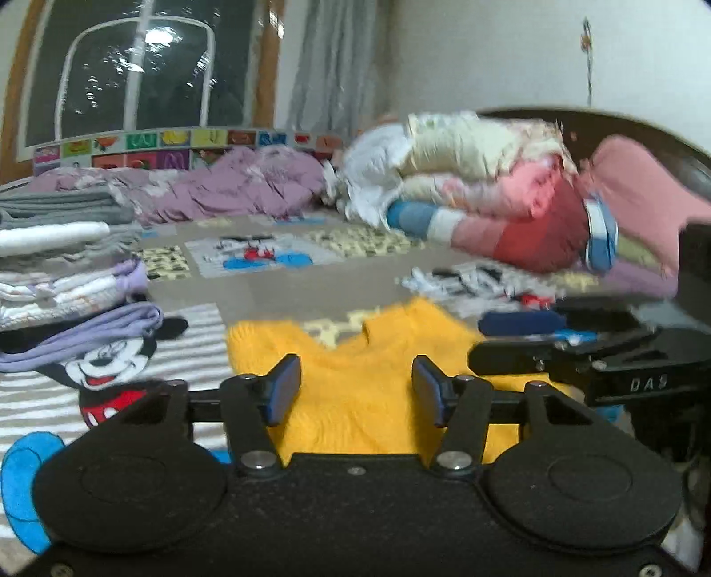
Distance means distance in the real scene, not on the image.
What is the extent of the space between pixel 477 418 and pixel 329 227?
1.038 metres

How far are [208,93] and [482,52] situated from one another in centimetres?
140.9

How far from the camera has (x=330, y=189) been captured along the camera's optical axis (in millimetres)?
1414

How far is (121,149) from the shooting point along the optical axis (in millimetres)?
1174

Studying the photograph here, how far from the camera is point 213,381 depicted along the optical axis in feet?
0.900

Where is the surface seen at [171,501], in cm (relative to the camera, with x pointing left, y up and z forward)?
(3.3, -3.9, 4.3)

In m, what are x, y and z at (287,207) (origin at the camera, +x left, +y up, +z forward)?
(0.281, 0.316, 1.286)

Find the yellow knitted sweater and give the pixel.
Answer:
(378,382)

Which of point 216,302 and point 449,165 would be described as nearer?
point 216,302

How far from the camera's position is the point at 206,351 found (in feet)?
1.050

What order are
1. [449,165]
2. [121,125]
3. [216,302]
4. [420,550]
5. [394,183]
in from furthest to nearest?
[121,125], [394,183], [449,165], [216,302], [420,550]

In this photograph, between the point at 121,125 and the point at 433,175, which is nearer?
the point at 433,175

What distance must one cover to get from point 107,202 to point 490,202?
0.787 metres

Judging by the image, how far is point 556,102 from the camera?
1.062m

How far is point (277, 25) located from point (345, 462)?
2052mm

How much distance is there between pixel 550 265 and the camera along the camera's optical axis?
0.685 m

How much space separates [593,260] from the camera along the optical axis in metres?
0.681

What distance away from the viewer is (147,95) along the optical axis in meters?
1.184
